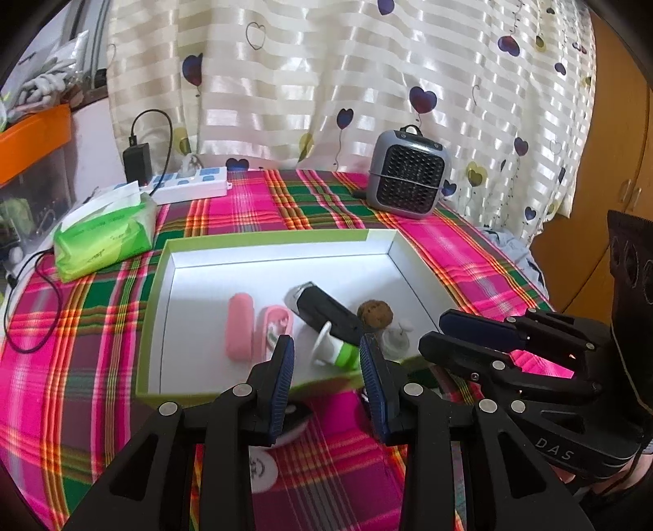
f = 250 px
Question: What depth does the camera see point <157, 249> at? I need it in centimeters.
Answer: Point <157, 249> sits about 23.7 centimeters away.

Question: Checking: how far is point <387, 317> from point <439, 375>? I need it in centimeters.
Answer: approx 6.7 centimeters

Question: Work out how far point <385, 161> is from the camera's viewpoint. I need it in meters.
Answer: The depth is 0.331 meters.

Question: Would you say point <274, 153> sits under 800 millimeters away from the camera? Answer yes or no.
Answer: Yes.

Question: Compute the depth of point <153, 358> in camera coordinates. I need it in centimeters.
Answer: Close to 13.3 centimeters.

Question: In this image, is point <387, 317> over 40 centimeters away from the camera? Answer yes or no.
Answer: No.

